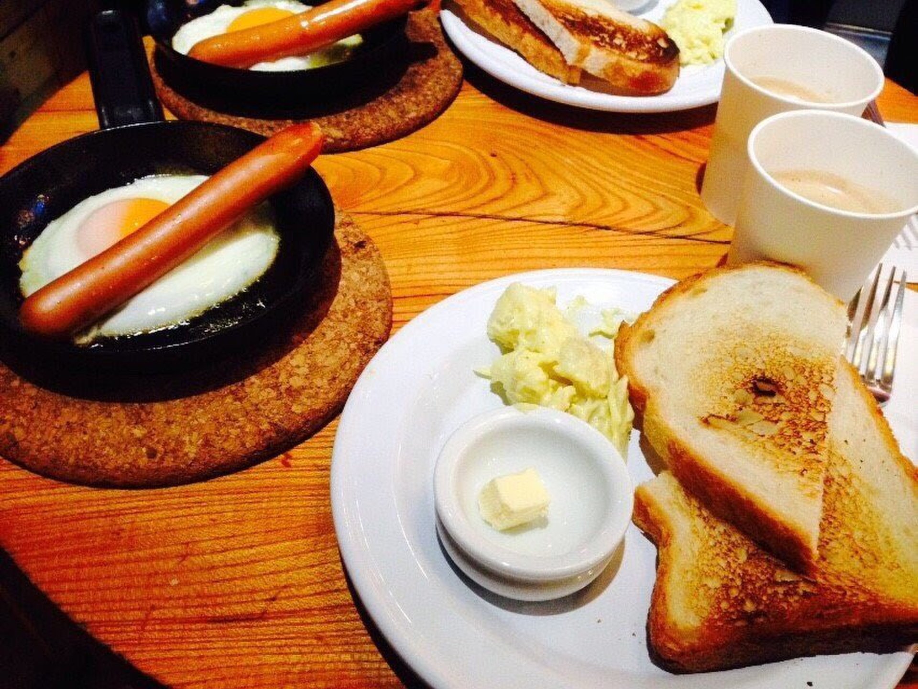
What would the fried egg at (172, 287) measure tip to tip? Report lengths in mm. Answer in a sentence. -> The longest side of the fried egg at (172, 287) is approximately 107 millimeters.
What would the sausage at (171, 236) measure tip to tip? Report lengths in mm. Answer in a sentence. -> The longest side of the sausage at (171, 236) is approximately 144 millimeters.
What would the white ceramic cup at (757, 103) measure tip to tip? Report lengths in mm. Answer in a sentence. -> The longest side of the white ceramic cup at (757, 103) is approximately 99 millimeters.
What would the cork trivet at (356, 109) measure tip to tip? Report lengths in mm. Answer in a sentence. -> The longest side of the cork trivet at (356, 109) is approximately 160 millimeters.
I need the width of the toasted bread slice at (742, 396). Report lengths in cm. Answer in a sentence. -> In reality, the toasted bread slice at (742, 396) is 7.9 centimeters wide.
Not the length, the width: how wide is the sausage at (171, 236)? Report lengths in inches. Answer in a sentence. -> The true width of the sausage at (171, 236) is 0.8 inches.
